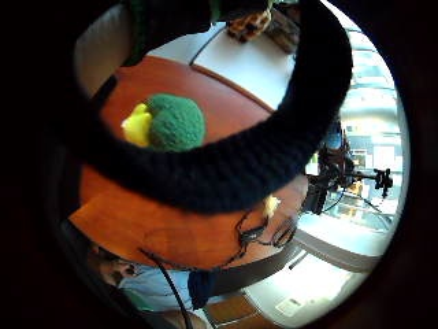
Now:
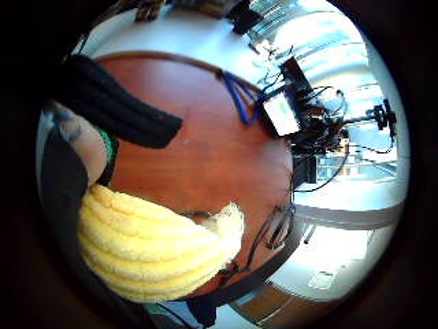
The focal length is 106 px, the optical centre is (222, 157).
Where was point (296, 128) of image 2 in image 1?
[318, 173]
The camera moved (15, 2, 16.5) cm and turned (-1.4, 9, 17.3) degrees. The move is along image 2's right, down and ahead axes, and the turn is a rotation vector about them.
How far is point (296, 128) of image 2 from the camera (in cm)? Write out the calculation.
In image 1: (318, 173)
Lens distortion: too large to triangulate
Depth ≈ 24.2 cm
